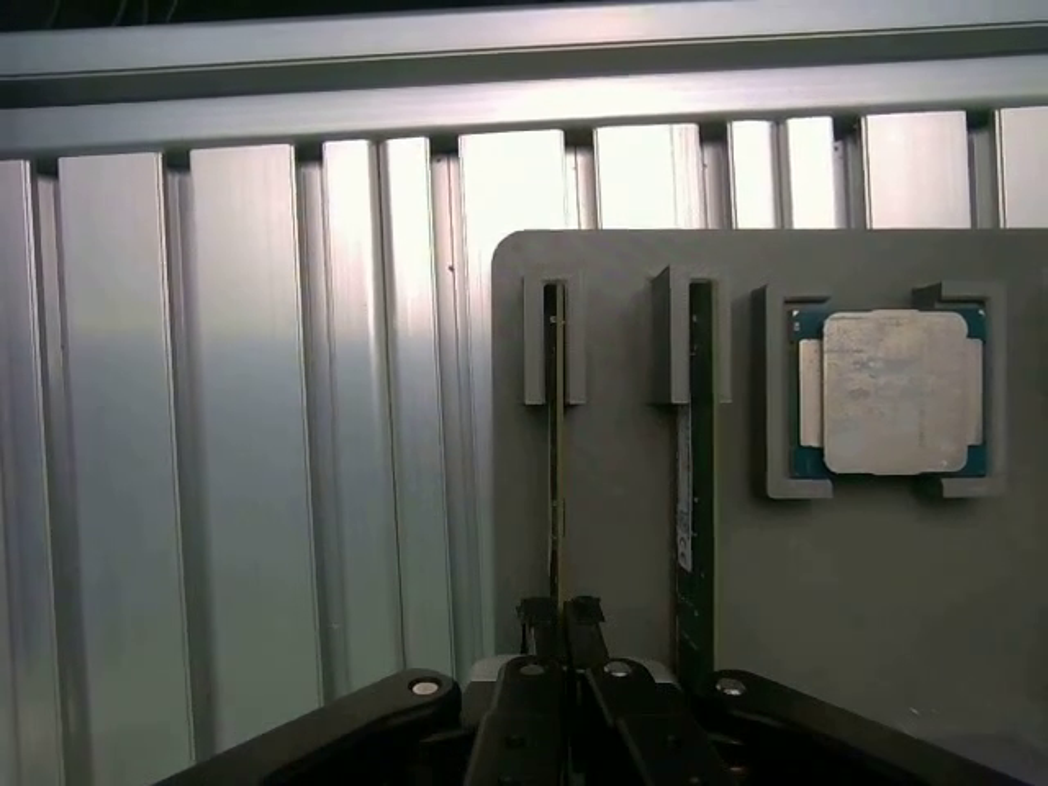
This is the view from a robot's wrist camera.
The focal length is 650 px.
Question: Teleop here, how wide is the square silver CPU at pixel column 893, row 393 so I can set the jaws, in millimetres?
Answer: I'd put it at 42mm.

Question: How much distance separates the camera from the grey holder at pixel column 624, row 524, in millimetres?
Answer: The camera is 180mm from the grey holder at pixel column 624, row 524.

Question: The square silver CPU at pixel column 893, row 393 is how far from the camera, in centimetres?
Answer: Approximately 16.6cm.

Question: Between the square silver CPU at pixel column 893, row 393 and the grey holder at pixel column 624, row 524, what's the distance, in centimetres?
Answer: The distance is about 7.8cm.

